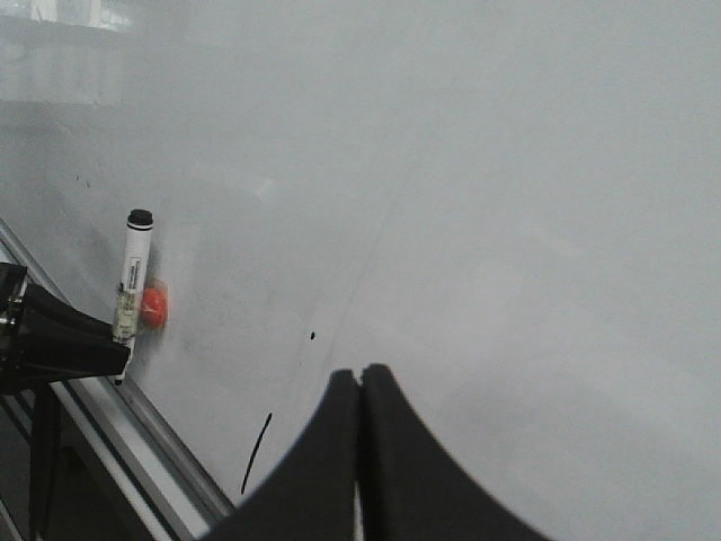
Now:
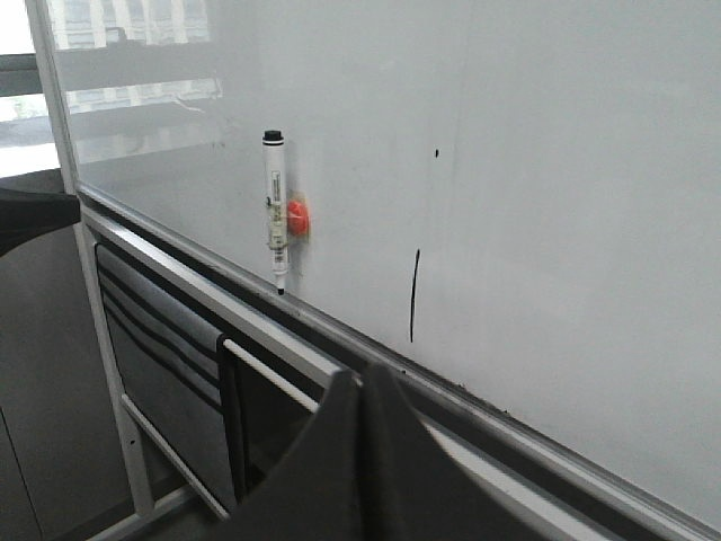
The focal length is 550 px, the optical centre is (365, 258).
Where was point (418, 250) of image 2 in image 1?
[270, 414]
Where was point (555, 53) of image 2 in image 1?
[454, 316]
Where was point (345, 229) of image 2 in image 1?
[201, 348]
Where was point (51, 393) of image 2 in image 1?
out of view
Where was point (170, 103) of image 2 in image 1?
[39, 106]
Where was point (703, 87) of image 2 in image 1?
[584, 438]
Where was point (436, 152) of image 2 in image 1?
[312, 335]
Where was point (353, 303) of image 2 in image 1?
[191, 423]
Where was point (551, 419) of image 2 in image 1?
out of view
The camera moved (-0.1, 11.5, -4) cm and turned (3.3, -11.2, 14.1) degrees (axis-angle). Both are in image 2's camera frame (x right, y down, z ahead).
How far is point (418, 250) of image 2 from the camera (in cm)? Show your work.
In image 1: (270, 414)
Lens distortion: small
With the camera's turn undone = (270, 414) rotated by (-3.3, 11.2, -14.1) degrees = (422, 453)
Parallax in y = 453 - 250 = 203 px
Pixels from centre = 453 - 258 = 195 px
Depth = (focal length * move down - pixels from centre * move ahead) / parallax = (550 * 11.5 - 195 * (-4)) / 203 = (6325 - (-780)) / 203 = 7105 / 203 = 35.0 cm
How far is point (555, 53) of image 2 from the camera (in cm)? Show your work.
In image 1: (454, 316)
Lens distortion: small
With the camera's turn undone = (454, 316) rotated by (-3.3, 11.2, -14.1) degrees = (586, 313)
Parallax in y = 313 - 53 = 260 px
Pixels from centre = 313 - 258 = 55 px
Depth = (focal length * move down - pixels from centre * move ahead) / parallax = (550 * 11.5 - 55 * (-4)) / 260 = (6325 - (-220)) / 260 = 6545 / 260 = 25.2 cm
